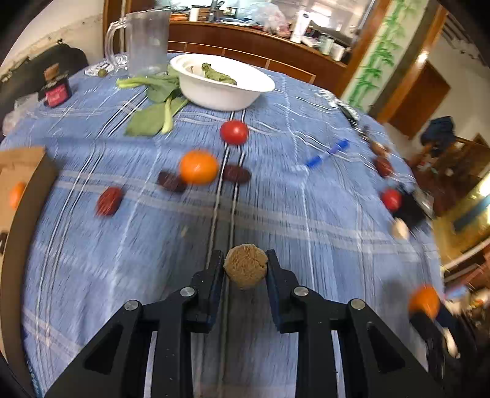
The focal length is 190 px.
Q1. Is the small orange at (198,166)'s width under 2 cm?
A) Yes
B) No
A1. B

Q2. Report the depth value at the small orange at (198,166).
A) 15 cm
B) 11 cm
A2. A

